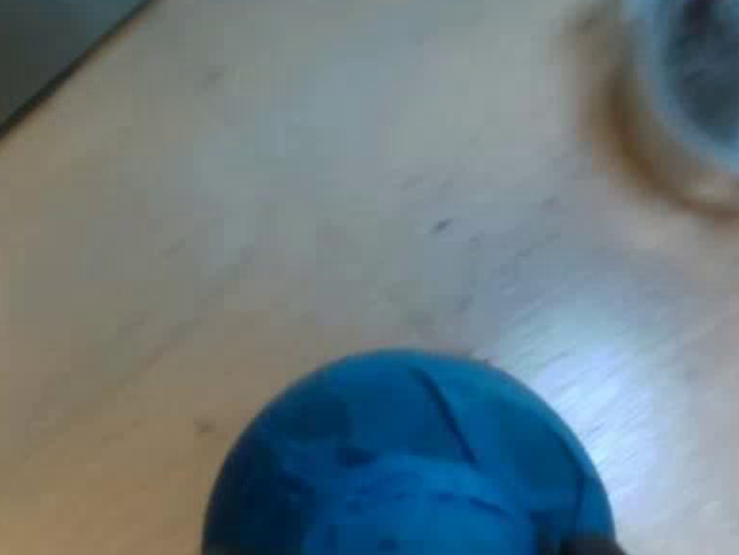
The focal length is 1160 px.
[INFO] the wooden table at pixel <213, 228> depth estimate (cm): 27.3
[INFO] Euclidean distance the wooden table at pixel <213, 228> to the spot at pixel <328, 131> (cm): 3.5
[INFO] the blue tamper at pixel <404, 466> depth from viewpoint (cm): 12.0
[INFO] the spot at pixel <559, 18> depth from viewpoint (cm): 28.1
